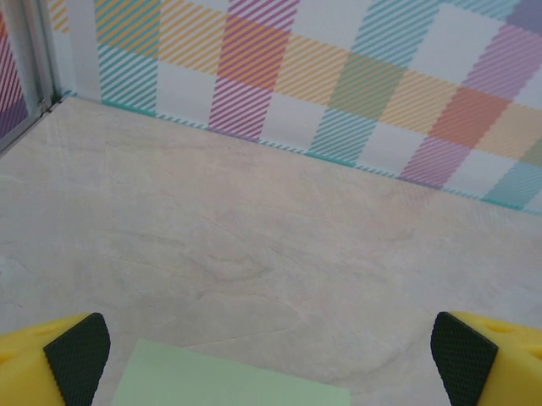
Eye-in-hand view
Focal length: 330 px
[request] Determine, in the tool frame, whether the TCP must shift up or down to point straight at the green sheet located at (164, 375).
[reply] down
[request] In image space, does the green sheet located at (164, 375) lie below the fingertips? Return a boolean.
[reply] true
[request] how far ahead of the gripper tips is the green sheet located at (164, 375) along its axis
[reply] about 11.0 cm
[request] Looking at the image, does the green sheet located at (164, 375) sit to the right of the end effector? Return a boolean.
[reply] false
